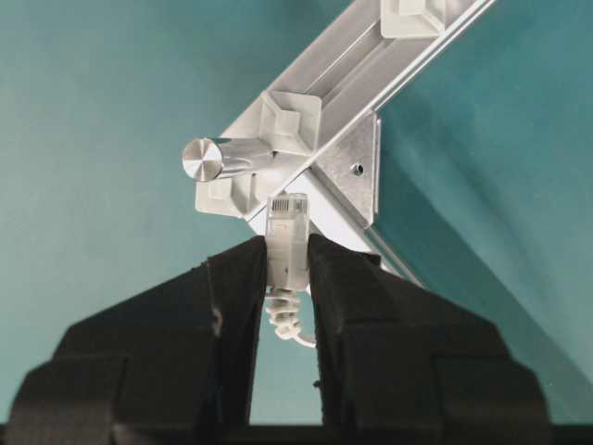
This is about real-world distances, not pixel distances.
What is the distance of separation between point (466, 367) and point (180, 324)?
3.9 cm

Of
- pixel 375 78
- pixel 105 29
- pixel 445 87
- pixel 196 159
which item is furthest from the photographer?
pixel 105 29

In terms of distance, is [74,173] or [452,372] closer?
[452,372]

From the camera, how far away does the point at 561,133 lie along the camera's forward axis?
0.699 ft

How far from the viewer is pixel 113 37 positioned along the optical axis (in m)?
0.249

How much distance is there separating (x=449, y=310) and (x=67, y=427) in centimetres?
5.6

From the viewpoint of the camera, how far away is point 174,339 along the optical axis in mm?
80

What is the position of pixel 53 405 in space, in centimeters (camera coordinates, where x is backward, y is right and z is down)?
(-6.8, -2.7, 2.0)

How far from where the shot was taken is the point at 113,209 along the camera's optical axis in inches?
10.17

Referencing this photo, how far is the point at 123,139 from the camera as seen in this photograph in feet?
0.831

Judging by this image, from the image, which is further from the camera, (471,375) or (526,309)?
(526,309)

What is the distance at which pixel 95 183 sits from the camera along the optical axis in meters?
0.259

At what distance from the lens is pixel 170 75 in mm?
245

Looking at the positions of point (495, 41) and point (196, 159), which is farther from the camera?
point (495, 41)

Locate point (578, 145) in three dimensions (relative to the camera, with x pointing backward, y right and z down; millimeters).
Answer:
(-212, 101, -30)

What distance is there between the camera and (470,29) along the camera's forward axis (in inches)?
8.52

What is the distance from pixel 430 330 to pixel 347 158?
128 mm

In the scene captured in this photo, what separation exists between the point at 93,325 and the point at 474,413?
51 mm

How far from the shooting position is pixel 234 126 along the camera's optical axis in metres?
0.208

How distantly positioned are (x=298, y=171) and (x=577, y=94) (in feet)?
0.333

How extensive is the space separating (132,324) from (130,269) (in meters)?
0.182

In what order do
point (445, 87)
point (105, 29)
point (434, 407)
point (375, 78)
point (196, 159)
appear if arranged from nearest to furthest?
point (434, 407)
point (196, 159)
point (375, 78)
point (445, 87)
point (105, 29)

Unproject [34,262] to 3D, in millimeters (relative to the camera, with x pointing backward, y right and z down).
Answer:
(-271, -116, 14)
